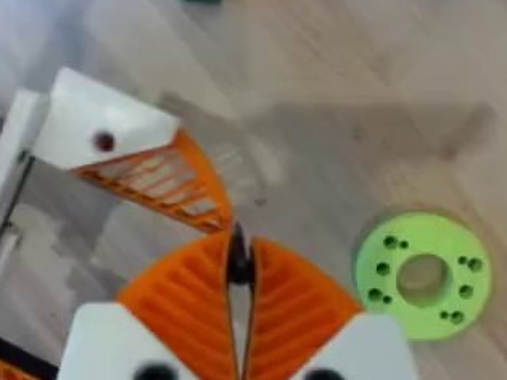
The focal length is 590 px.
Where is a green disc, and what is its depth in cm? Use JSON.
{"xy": [420, 261], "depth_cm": 41.5}
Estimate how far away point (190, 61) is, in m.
0.411
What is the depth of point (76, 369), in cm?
11.9
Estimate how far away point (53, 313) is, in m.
0.453
